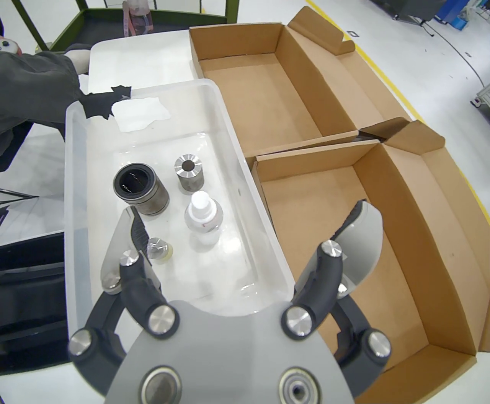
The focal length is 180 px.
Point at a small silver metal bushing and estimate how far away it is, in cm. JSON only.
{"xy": [188, 166], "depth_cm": 26.7}
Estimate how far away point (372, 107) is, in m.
0.409
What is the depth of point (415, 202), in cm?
24.8
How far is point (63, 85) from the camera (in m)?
0.390
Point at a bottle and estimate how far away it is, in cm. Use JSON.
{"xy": [204, 227], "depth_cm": 18.2}
